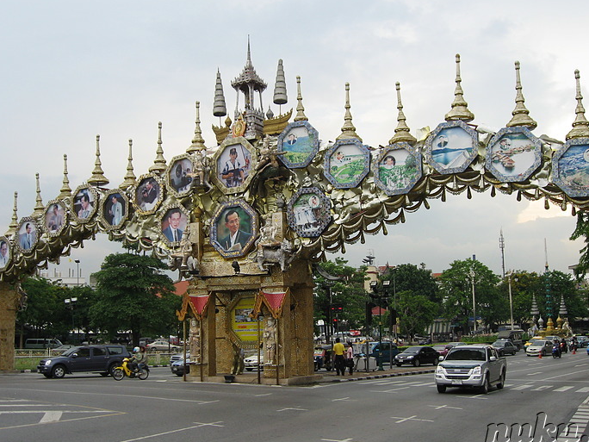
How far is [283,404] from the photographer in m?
18.1

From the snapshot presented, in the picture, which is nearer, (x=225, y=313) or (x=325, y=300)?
(x=225, y=313)

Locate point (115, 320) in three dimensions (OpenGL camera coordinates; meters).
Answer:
(-14.51, -8.11, -53.42)

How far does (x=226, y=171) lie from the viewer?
27889 mm

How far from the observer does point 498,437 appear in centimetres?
1261

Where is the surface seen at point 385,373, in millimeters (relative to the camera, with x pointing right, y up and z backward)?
(4428, -7430, -32055)

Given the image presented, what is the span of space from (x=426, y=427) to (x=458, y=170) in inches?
441

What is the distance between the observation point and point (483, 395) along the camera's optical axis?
20.3 metres

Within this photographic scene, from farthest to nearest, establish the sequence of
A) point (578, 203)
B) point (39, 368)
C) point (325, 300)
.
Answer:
point (325, 300)
point (39, 368)
point (578, 203)

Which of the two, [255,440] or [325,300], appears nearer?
[255,440]

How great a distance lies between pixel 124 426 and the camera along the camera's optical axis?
13756mm

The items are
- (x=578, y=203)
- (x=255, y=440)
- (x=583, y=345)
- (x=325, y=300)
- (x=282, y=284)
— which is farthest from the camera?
(x=583, y=345)

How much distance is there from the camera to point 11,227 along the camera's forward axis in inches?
1440

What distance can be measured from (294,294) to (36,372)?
61.8ft

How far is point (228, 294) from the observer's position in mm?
28632

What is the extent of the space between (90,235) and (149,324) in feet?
71.6

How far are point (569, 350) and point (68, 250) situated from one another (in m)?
48.7

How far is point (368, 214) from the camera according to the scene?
24445mm

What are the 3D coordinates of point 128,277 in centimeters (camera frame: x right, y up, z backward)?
(-1359, -466, -5390)

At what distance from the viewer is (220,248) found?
27654 millimetres

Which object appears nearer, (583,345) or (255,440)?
(255,440)

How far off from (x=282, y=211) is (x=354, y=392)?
8.21 metres

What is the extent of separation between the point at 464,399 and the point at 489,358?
3.02 meters
